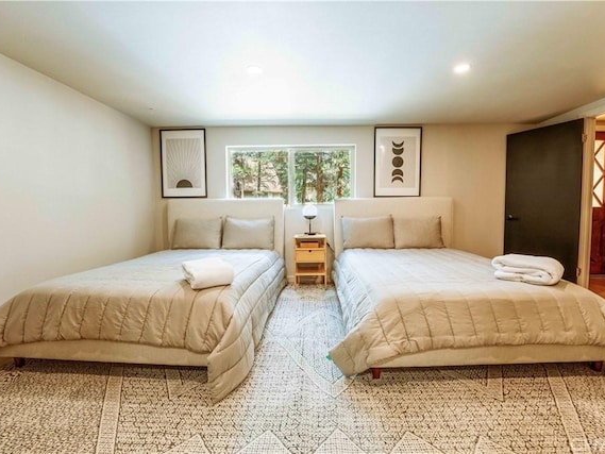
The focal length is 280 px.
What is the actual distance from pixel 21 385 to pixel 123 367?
0.52 metres

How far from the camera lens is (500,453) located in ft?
3.94

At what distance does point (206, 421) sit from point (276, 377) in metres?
0.47

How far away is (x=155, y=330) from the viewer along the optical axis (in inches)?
65.8

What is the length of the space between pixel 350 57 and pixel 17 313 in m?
2.80

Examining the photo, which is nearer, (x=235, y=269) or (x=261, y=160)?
(x=235, y=269)

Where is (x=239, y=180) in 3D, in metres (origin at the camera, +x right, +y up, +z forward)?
(-0.90, 0.68, 4.04)

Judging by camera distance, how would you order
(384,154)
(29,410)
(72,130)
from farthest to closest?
(384,154) → (72,130) → (29,410)

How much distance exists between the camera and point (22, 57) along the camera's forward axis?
83.2 inches

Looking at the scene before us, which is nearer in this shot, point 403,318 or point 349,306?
point 403,318

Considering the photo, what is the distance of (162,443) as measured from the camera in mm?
1299

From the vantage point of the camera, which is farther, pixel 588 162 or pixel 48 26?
pixel 588 162

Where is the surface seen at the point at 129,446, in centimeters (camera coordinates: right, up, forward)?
(-79, -100, 129)

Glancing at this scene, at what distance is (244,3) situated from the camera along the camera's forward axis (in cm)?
151

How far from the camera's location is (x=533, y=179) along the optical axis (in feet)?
11.2

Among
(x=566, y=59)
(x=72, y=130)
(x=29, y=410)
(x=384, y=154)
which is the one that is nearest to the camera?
(x=29, y=410)

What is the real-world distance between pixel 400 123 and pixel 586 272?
2723 mm

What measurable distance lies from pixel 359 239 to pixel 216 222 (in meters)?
1.85

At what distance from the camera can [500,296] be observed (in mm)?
1642

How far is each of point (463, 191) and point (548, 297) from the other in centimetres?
255

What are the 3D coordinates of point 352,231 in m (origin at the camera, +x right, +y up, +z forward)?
(0.63, -0.05, 3.48)

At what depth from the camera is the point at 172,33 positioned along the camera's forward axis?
5.83 ft

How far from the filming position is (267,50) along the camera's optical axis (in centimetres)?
196
